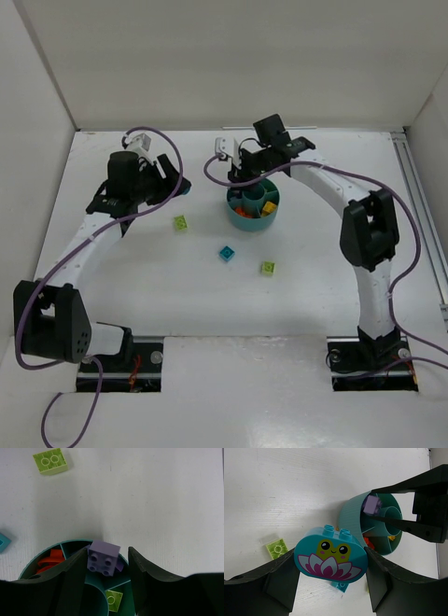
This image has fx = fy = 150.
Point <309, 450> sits 33.4 cm from the camera.
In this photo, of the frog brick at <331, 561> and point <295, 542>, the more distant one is point <295, 542>.
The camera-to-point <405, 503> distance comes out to 54.4 cm.
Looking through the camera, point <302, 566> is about 12.2 cm away.
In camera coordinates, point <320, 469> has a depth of 34.8 cm.
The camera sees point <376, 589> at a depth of 9.7 cm.
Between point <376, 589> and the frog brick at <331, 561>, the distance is 4.2 cm.
